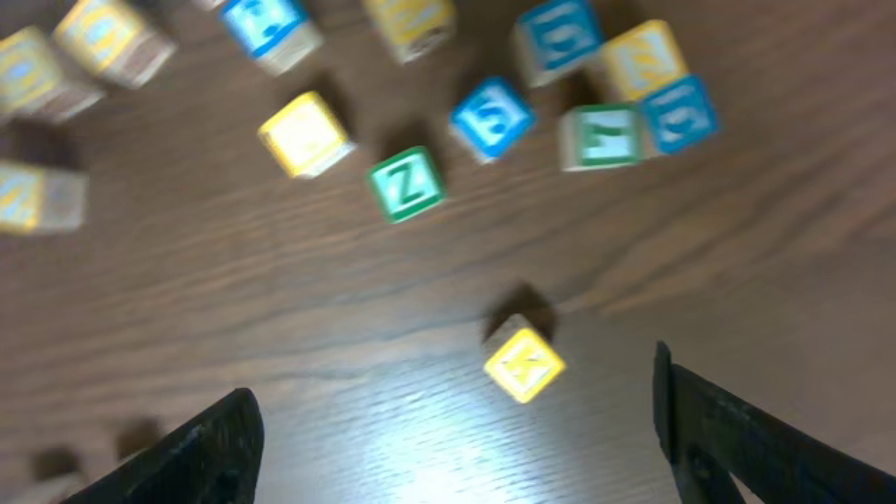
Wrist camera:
measured depth of the blue block at <679, 111> (cm) ... 22.3
width of the yellow block at <524, 366> (cm) ... 3.2
breadth of the blue block at <679, 111> (cm) ... 3.1
